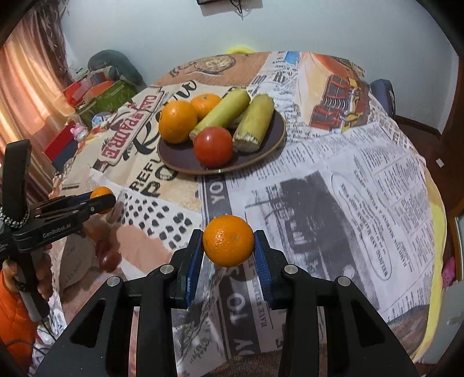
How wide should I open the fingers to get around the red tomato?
approximately 4.7 centimeters

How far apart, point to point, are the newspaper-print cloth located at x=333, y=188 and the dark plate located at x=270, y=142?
approximately 9.8 centimeters

